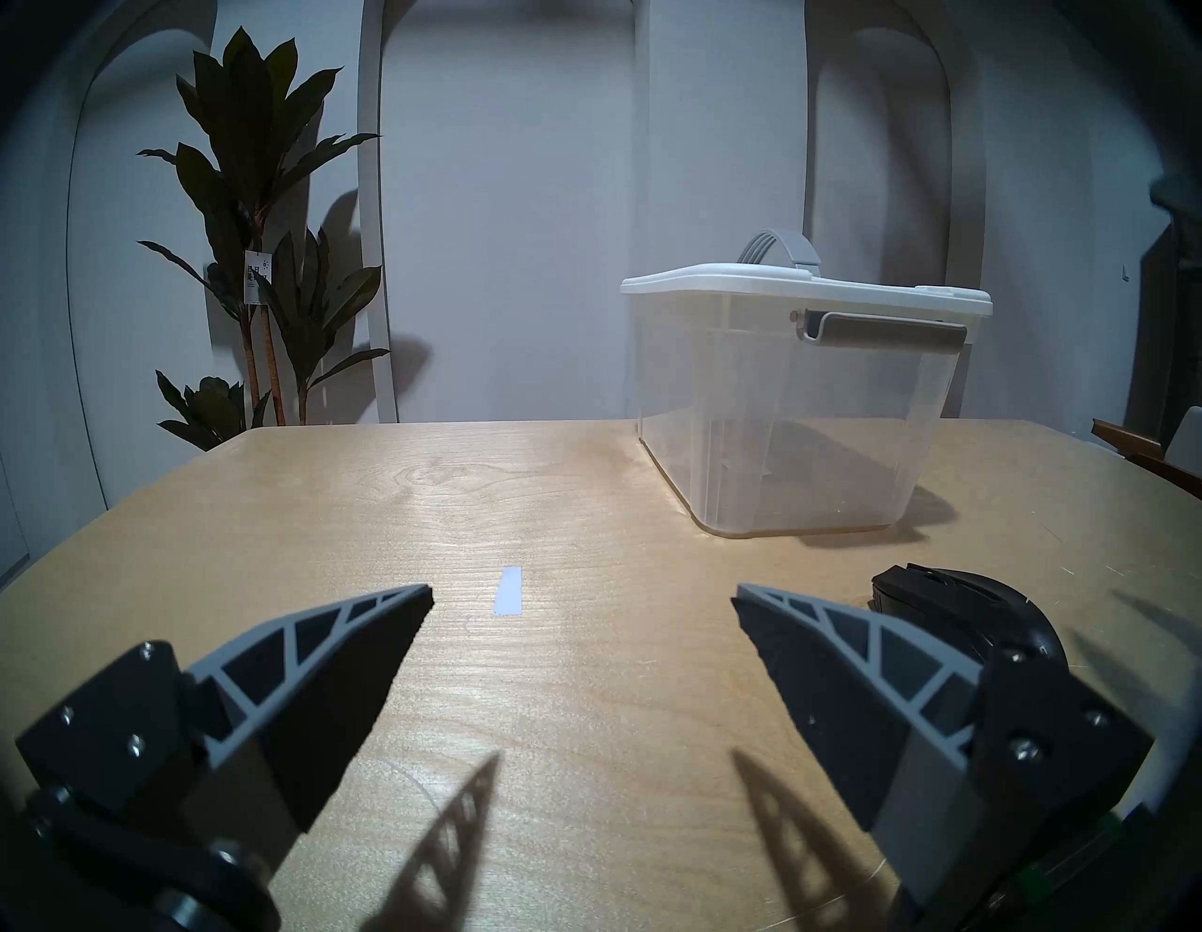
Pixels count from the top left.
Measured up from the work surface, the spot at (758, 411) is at 9 cm.
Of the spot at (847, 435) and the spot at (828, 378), the spot at (847, 435) is lower.
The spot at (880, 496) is 3 cm above the work surface.
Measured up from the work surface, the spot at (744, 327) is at 14 cm.
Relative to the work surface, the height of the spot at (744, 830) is 0 cm.
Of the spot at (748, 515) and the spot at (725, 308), the spot at (725, 308) is higher.
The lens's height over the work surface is 15 cm.
